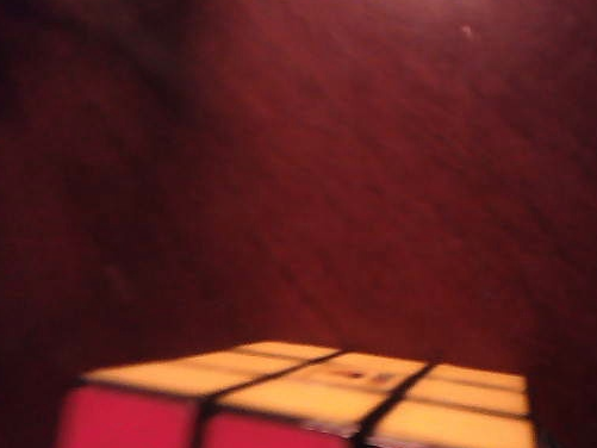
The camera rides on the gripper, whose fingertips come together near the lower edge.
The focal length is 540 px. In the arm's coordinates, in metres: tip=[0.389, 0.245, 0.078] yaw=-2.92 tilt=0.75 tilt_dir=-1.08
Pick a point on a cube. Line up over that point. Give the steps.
Cube: pixel (309, 435)
Spot straight below the gripper: (323, 441)
Error right in the picture ≈ 0.011 m, after correcting for the viewing angle (in raw pixels, the point is left of the landing spot)
Error up in the picture ≈ 0.009 m
Picture right, in the arm's axes = (cos(yaw), sin(yaw)) = (cos(-2.92), sin(-2.92)) = (-0.976, -0.220)
Picture up, in the arm's axes = (-sin(yaw), cos(yaw)) = (0.220, -0.976)
Move = error right × picture right + error up × picture up = 0.011 × (-0.976, -0.220) + 0.009 × (0.220, -0.976) = (-0.009, -0.011) m
Goal = tip + move = (0.389, 0.245) + (-0.009, -0.011) = (0.380, 0.234) m
Length of the move = √((-0.009)² + (-0.011)²) = 0.014 m
Already lined up (within 0.02 m)? 0.014 < 0.02, so yes
